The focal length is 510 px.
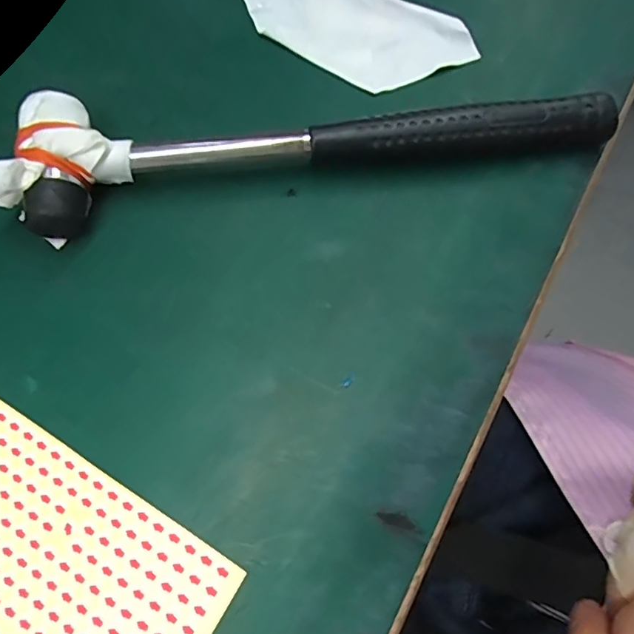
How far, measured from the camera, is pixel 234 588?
0.575 ft

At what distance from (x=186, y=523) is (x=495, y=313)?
0.474ft

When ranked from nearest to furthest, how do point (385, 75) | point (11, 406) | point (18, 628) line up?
1. point (18, 628)
2. point (11, 406)
3. point (385, 75)

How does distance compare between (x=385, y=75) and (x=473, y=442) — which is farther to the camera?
(x=385, y=75)

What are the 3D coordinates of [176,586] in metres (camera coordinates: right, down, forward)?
(-0.049, 0.094, 0.176)

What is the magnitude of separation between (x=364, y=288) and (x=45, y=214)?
131mm

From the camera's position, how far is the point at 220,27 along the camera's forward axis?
0.862 feet

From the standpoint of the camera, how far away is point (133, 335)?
0.207m

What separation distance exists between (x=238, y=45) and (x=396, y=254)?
13.9 cm

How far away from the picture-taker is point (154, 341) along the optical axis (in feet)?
0.676

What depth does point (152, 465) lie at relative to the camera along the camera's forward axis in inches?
7.49

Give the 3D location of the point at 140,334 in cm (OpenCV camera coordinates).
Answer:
(-7.2, 0.7, 20.7)

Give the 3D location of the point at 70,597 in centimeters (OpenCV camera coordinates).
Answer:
(-8.6, 9.8, 17.5)

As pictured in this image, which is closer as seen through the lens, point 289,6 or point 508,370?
point 508,370

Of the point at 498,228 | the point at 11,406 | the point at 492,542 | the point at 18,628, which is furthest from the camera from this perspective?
the point at 492,542

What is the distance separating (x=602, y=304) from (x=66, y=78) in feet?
3.561

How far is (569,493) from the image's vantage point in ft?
0.916

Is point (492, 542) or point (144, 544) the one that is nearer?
point (144, 544)

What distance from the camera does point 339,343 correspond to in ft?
0.680

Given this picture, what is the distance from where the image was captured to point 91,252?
0.719ft

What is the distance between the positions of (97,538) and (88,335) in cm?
7.8

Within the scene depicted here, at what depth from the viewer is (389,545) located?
180mm
